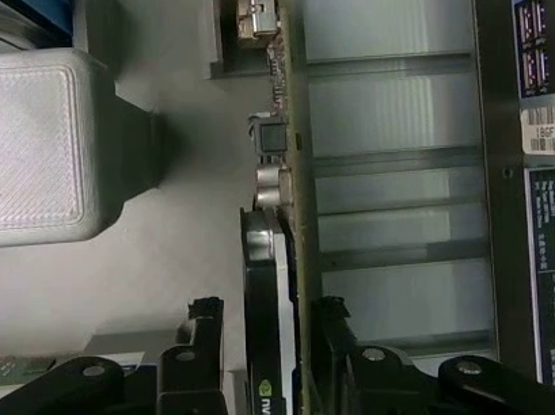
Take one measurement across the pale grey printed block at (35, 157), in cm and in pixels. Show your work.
Real size ≈ 2.8 cm
Endpoints: (27, 51), (42, 243)
Size in the image = √((42 − 27)² + (243 − 51)²) = 193 px
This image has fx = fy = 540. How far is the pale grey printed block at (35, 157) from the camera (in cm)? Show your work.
Depth = focal length × real size / size in the image = 540 × 2.8 / 193 = 7.8 cm
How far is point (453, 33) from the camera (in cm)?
22.4
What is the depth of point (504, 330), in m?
0.211
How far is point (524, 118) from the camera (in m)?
0.206
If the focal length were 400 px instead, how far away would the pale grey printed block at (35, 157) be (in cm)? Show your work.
Depth = focal length × real size / size in the image = 400 × 2.8 / 193 = 5.8 cm
